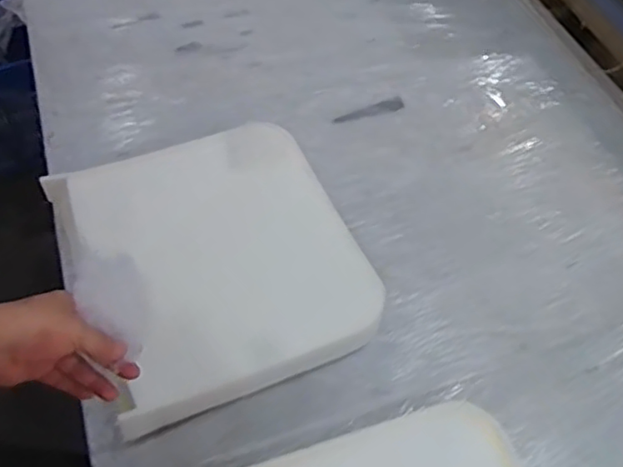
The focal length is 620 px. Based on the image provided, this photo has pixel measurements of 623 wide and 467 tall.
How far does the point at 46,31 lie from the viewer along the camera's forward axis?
4.496ft

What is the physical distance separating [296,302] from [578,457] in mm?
453

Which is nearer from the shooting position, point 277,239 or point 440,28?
point 277,239

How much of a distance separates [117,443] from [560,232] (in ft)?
2.695

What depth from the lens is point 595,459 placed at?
0.874m

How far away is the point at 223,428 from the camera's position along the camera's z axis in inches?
34.22

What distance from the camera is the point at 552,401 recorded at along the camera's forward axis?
91.5cm

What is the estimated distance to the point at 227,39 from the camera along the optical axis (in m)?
1.392

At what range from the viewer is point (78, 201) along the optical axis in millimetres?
1016

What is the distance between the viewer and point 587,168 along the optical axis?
1.245 meters

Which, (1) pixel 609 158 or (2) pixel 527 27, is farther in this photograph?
(2) pixel 527 27

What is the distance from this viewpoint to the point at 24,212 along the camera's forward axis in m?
1.680

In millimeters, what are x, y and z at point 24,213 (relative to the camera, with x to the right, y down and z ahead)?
(-773, -53, 1678)

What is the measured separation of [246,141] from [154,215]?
0.198m

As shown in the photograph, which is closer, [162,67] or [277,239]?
[277,239]

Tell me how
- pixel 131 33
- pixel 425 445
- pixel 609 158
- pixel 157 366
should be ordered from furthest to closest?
1. pixel 131 33
2. pixel 609 158
3. pixel 157 366
4. pixel 425 445

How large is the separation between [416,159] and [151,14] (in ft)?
2.399

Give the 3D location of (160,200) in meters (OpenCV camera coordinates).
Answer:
(-0.248, -0.054, 1.024)

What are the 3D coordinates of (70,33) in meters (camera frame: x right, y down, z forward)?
(-0.532, -0.440, 1.374)

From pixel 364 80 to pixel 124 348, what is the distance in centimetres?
89.4

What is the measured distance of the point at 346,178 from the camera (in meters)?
1.164

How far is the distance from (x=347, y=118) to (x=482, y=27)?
492 mm

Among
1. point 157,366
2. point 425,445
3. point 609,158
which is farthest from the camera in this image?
point 609,158
